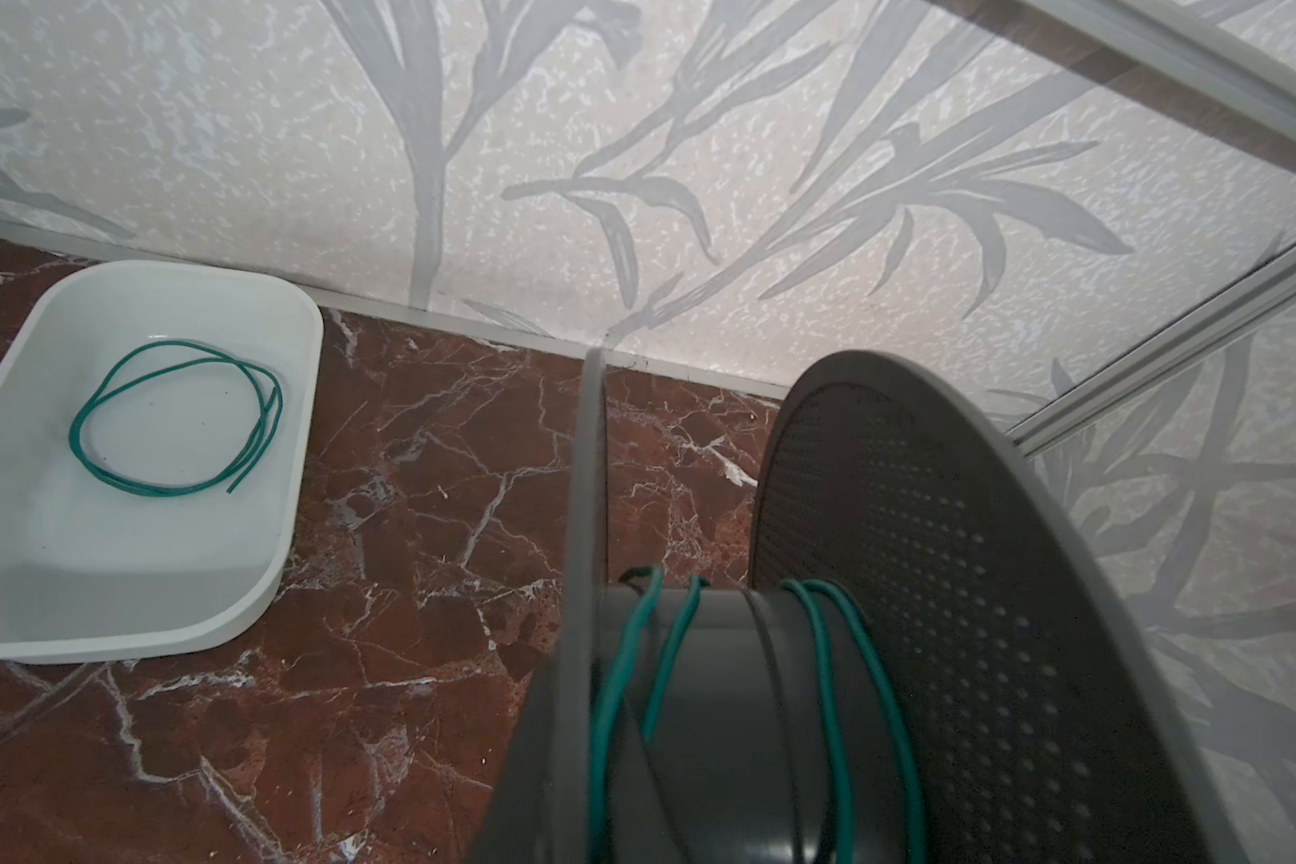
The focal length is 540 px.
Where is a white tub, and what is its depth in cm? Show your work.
Position in the image: (40, 569)
Endpoints: (73, 661), (135, 261)
Span in the image = sqrt((135 - 73)**2 + (661 - 261)**2) = 405 px
Real span ~ 24.8 cm
Depth = focal length * real span / span in the image = 540 * 24.8 / 405 = 33.1 cm
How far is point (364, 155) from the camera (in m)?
0.431
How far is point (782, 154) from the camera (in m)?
0.448
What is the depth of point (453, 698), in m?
0.344
